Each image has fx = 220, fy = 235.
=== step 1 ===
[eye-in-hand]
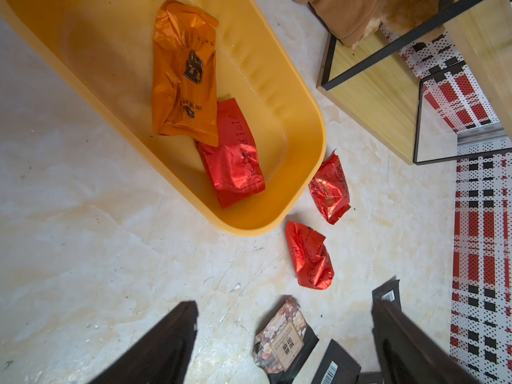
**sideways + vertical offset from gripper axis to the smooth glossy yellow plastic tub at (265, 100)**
left 21 millimeters, up 60 millimeters

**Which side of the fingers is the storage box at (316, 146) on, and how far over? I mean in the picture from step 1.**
right 38 millimeters

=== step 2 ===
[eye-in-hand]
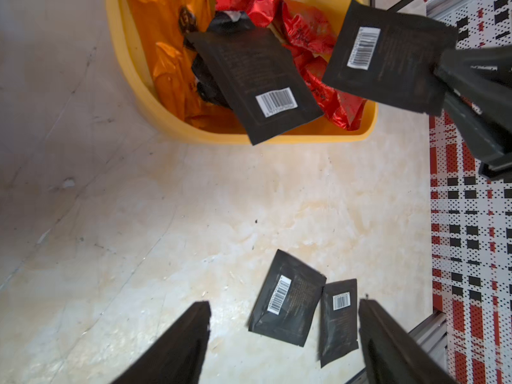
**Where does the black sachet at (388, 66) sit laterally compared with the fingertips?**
right 82 millimeters

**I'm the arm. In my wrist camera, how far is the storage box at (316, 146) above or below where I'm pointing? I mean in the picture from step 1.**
up 18 millimeters

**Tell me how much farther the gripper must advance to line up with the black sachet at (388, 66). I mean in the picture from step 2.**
~128 millimeters

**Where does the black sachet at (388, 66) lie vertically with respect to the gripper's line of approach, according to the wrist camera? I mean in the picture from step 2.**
up 93 millimeters

